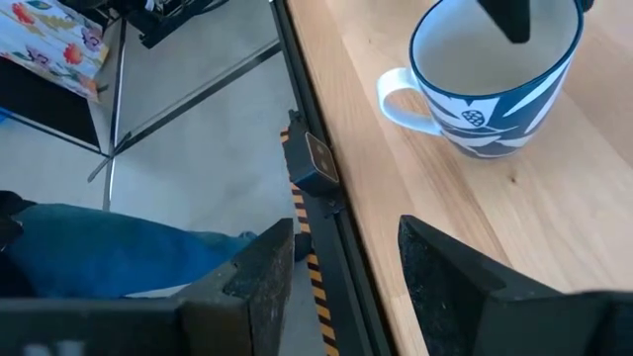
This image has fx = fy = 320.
Splitting the image down the middle and listing items per half, on which half's list, left or right, does the blue mug appear?
Answer:
Right.
Which side of the blue mug would you tap to send it away from the middle of the picture, left or right?
Answer:
Left.
Reading the camera's view from left to right, is the gripper reached before the white handle?
Answer:
Yes.
If the white handle were moved farther out on its current side of the gripper, which way would it go in the image, right or left?
Answer:
Right.
